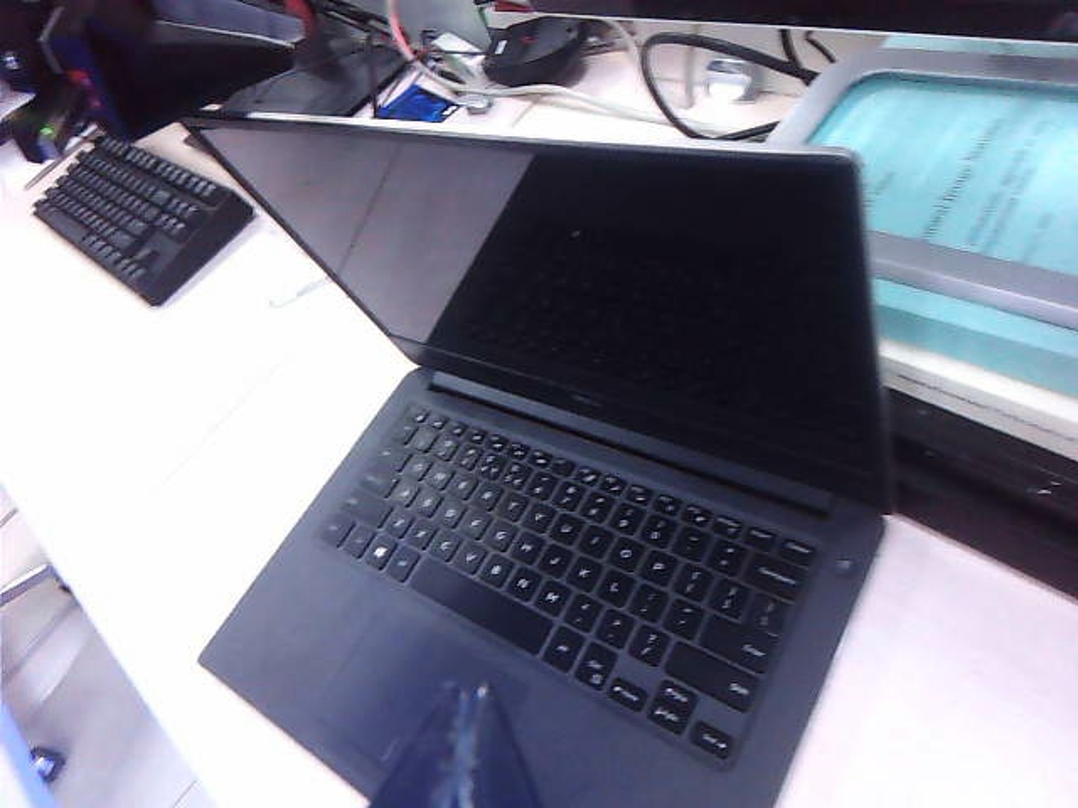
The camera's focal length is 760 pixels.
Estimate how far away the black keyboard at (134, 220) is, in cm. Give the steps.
Actual size ≈ 13.3 cm
Opposite edges: (100, 265), (177, 166)
Size in pixels = √((177 − 100)² + (265 − 166)²) = 125 px
Depth = focal length × actual size / size in pixels = 760 × 13.3 / 125 = 80.9 cm
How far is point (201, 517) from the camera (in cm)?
53.8
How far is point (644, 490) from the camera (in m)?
0.416
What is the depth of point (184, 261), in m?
0.722
